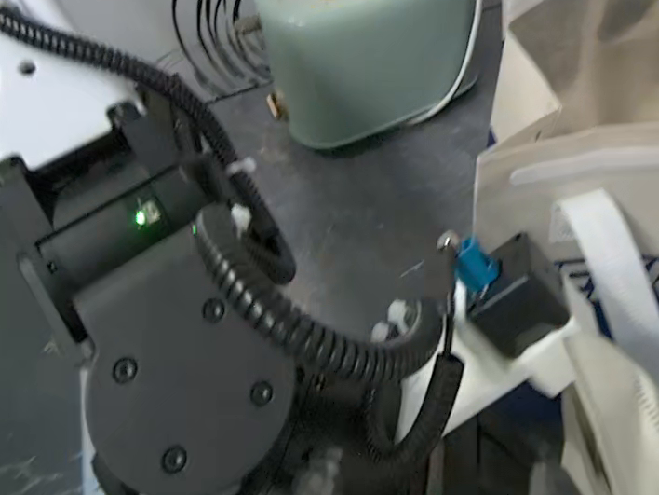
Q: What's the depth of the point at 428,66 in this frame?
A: Roughly 64.2 cm.
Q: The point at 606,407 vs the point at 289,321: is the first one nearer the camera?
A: No.
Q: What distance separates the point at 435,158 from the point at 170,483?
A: Roughly 51.9 cm.
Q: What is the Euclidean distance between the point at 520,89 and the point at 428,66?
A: Roughly 33.1 cm.
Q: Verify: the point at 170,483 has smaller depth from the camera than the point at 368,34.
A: Yes.
